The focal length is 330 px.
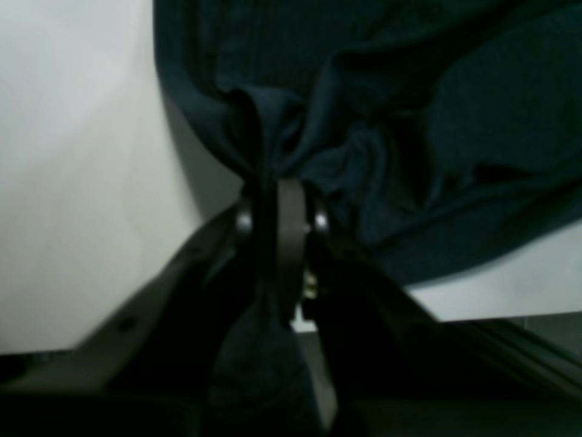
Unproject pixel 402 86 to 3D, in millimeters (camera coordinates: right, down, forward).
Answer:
(53, -63, 160)

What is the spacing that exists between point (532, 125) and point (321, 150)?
0.112 meters

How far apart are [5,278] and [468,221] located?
0.745 feet

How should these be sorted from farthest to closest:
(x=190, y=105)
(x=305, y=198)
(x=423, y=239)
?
(x=423, y=239)
(x=190, y=105)
(x=305, y=198)

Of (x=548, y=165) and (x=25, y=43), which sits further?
(x=548, y=165)

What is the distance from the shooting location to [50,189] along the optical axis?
0.147m

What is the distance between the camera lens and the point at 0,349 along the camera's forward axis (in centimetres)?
15.0

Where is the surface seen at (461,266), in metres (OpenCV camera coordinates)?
(0.087, 0.025, 0.174)

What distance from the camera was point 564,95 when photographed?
0.173 metres

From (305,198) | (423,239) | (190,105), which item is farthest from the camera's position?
(423,239)

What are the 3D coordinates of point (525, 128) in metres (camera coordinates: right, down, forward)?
(0.117, -0.045, 0.171)

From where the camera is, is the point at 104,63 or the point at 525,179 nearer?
the point at 104,63

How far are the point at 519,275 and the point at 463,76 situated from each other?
11.5cm

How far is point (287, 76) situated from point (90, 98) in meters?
0.090

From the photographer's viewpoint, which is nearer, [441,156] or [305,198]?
[305,198]

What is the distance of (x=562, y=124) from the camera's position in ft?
0.571

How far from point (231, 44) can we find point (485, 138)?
129 millimetres

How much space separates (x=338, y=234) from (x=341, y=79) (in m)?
0.088

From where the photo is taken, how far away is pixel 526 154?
17.1 cm

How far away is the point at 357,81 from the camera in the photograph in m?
0.153

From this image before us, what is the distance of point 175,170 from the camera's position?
0.504 feet

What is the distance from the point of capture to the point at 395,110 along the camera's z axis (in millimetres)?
158

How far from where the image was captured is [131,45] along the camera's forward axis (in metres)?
0.145
